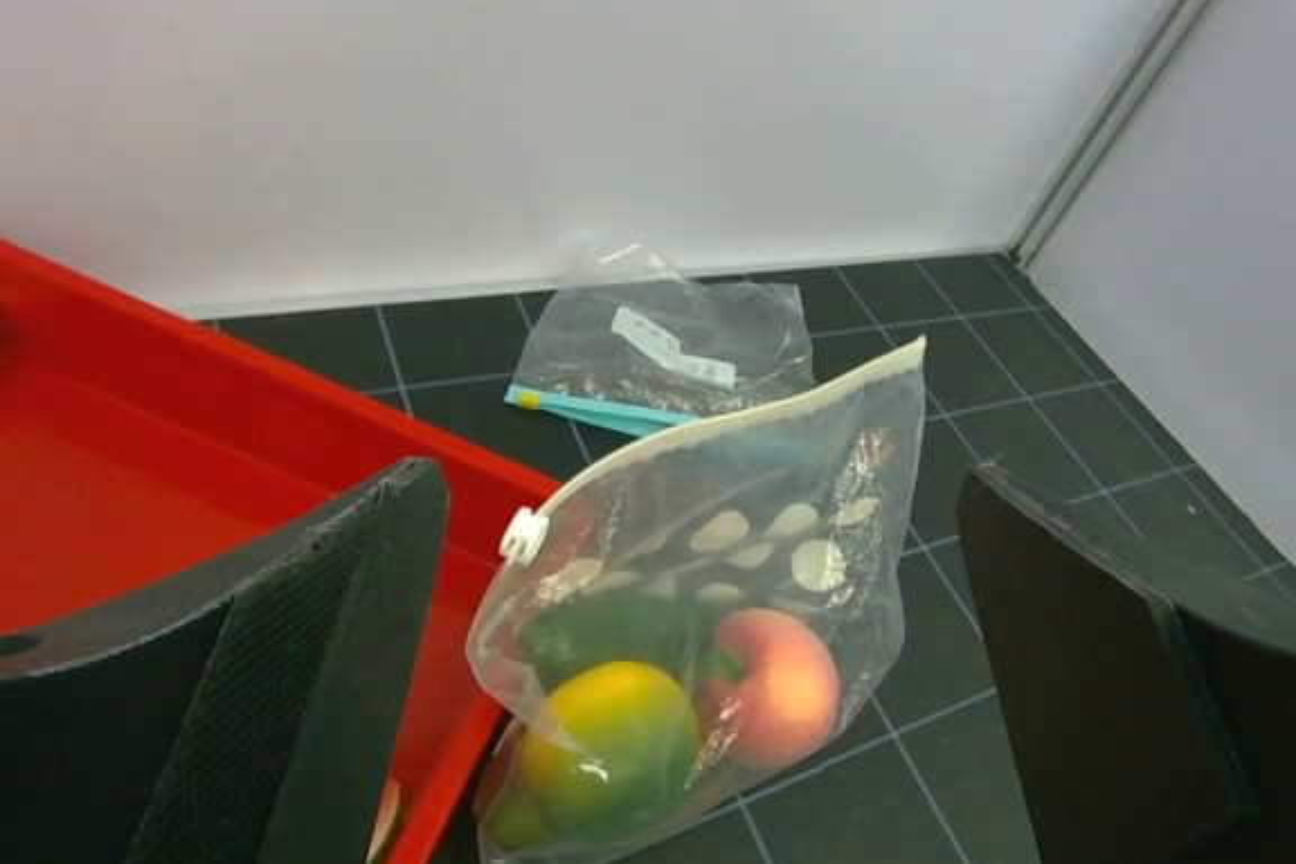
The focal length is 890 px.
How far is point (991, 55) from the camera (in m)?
0.773
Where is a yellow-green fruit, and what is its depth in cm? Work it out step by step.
Position in the image: (608, 777)
Edges: (530, 793), (693, 711)
Apparent size = sqrt((693 - 530)^2 + (793 - 711)^2) = 182 px
Real size: about 7.2 cm
Depth = focal length * real size / apparent size = 890 * 7.2 / 182 = 35.2 cm
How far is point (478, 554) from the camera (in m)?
0.509
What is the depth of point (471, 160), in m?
0.619
